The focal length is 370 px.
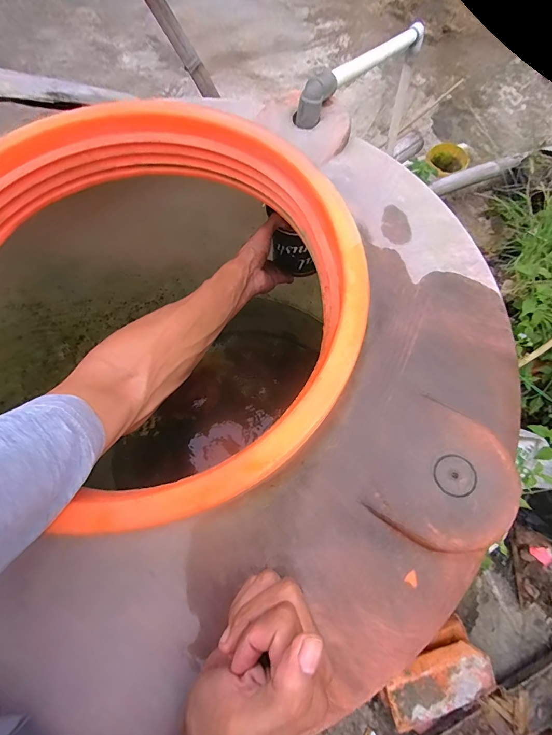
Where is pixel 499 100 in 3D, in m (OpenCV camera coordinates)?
(1.069, -1.277, 1.782)

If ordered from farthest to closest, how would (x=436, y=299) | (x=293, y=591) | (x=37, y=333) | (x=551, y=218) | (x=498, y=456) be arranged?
(x=551, y=218), (x=37, y=333), (x=436, y=299), (x=498, y=456), (x=293, y=591)

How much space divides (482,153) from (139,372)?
1.893 m

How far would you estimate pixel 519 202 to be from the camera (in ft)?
4.530

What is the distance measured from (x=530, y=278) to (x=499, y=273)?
0.415ft

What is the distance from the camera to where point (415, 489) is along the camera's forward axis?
317mm

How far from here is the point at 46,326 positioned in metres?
0.798

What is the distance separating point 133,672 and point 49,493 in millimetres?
166

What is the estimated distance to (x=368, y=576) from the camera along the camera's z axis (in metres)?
0.307

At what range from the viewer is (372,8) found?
1999 mm

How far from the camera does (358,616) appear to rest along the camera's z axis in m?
0.302

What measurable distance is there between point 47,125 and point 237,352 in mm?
954

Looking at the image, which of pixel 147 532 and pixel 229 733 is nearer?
pixel 229 733

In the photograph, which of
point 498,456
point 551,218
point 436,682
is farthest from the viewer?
point 551,218

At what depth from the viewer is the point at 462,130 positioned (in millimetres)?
1715

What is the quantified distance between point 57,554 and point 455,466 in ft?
1.097

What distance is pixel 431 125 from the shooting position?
5.674 feet

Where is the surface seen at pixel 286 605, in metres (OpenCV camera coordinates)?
(0.006, 0.139, 0.219)

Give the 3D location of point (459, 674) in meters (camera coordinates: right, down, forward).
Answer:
(0.507, 0.848, 1.029)

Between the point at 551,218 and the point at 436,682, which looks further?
the point at 551,218

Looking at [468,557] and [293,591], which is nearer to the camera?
[293,591]

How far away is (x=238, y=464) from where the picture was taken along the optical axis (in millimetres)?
263

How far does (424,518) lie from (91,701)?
293 millimetres
